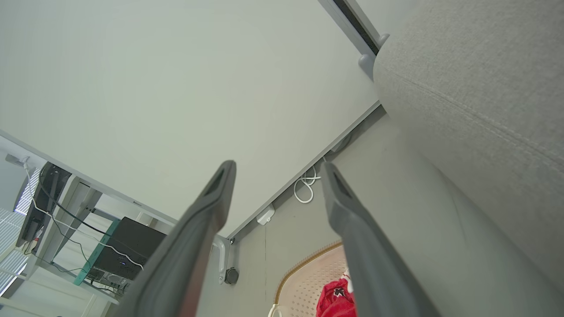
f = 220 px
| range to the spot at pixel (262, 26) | 60.0 cm. |
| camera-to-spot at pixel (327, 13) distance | 60.2 cm. |
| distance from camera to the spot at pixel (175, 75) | 64.0 cm. |
